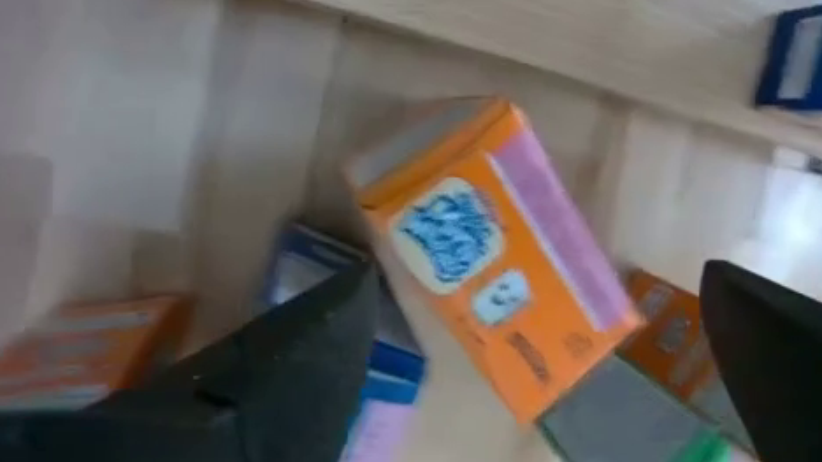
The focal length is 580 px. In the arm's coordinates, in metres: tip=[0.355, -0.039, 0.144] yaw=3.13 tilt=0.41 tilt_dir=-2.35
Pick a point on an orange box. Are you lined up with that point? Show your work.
Orange box: pixel (489, 250)
Spot straight below the gripper: (508, 267)
Offset right in the image ~ -0.004 m
Offset up in the image ~ 0.004 m
Image right, in the arm's axes = (cos(yaw), sin(yaw)) = (cos(3.13), sin(3.13)) = (-1.000, 0.012)
Image up, in the arm's axes = (-sin(yaw), cos(yaw)) = (-0.012, -1.000)
Move = offset right * image right + offset up * image up = -0.004 * (-1.000, 0.012) + 0.004 * (-0.012, -1.000) = (0.004, -0.004) m
Goal = tip + move = (0.355, -0.039) + (0.004, -0.004) = (0.359, -0.043) m
Length of the move = sqrt(0.004**2 + (-0.004)**2) = 0.006 m
Lined up (within 0.02 m)? 0.006 < 0.02, so yes
